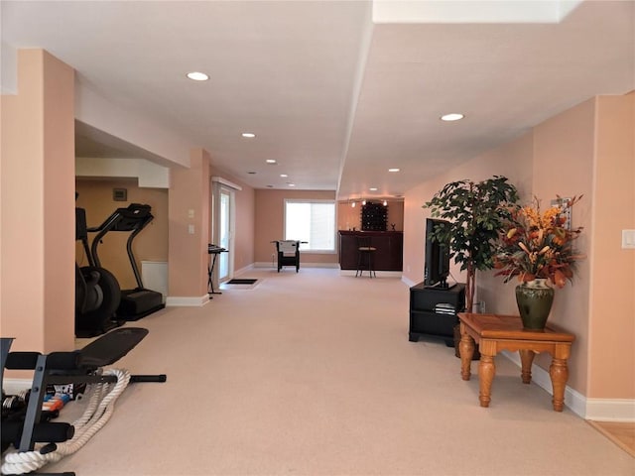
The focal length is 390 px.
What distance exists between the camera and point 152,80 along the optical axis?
9.57 ft

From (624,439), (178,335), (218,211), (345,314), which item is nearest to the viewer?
(624,439)

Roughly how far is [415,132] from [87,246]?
3.68m

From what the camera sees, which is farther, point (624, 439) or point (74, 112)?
point (74, 112)

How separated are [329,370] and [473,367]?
1.26 metres

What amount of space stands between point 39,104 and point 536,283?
137 inches

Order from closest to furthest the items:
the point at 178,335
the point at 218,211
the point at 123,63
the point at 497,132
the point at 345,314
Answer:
the point at 123,63 < the point at 497,132 < the point at 178,335 < the point at 345,314 < the point at 218,211

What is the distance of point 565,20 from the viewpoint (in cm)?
160

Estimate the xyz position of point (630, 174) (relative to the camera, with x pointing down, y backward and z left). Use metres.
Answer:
(-0.40, -2.39, -1.93)

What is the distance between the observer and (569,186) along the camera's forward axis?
267 centimetres

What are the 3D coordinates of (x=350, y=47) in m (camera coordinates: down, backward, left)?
(-1.16, -2.34, -0.20)

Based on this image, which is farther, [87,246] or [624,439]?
[87,246]

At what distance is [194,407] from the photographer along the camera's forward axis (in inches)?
98.0

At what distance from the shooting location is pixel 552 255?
2523mm

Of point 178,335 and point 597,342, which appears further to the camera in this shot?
point 178,335

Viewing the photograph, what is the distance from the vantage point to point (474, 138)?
142 inches

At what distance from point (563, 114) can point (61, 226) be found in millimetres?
3642

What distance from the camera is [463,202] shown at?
3482mm

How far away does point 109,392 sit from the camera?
8.33ft

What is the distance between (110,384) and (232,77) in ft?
7.69

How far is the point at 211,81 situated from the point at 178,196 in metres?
2.91

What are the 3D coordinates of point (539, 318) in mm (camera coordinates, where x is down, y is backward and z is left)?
(532, -2541, -1459)

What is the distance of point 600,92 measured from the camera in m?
2.36
